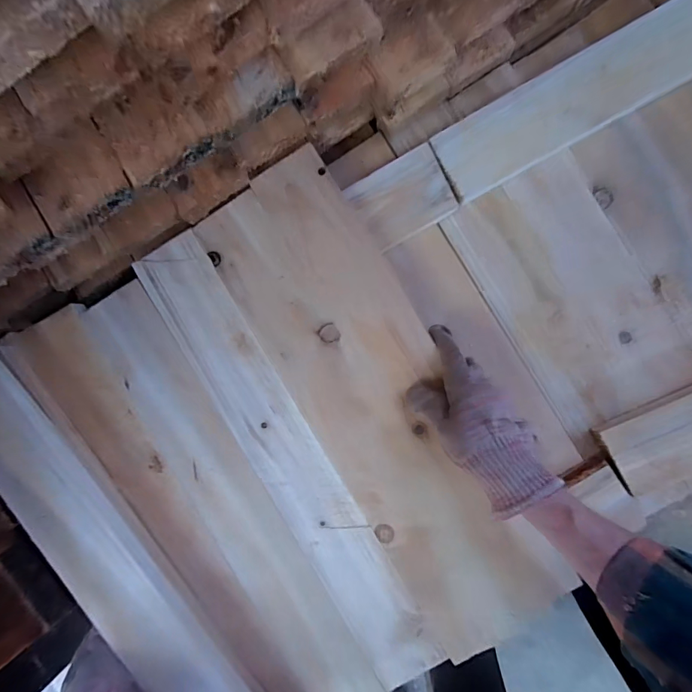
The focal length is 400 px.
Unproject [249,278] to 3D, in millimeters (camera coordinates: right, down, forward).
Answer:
(-95, -67, 393)

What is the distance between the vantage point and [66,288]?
0.391m

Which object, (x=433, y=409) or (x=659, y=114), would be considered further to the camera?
(x=659, y=114)

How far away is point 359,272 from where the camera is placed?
385 mm

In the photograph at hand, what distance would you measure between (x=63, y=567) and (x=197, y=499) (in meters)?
0.129

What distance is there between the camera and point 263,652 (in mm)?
399

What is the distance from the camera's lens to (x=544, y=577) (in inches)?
14.84

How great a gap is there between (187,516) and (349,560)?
16.7 cm

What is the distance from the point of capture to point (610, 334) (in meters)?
0.408

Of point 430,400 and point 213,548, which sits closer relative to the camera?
point 430,400

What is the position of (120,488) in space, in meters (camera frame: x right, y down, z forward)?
(-0.226, 0.142, 0.400)

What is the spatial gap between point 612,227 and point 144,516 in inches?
21.80

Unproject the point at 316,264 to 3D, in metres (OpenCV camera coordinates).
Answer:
(-0.029, -0.078, 0.385)

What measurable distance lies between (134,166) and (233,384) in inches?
8.02

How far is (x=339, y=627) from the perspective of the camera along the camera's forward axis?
39.8cm

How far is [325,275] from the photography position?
385mm

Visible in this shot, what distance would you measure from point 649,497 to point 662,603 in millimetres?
177

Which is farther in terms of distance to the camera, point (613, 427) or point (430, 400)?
point (613, 427)

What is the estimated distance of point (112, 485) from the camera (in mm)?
397

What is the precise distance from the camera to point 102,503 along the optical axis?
38.1 cm

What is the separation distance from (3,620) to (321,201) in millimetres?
521
